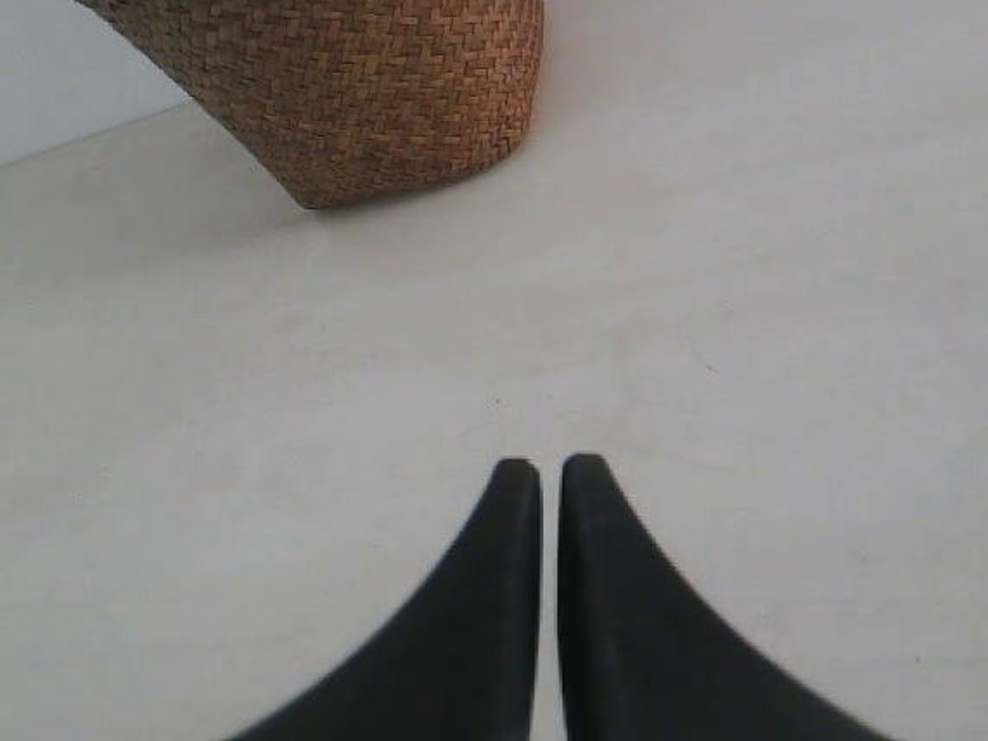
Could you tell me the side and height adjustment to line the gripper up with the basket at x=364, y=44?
Left by 8.7 cm / up by 3.9 cm
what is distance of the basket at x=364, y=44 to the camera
~41.8 cm
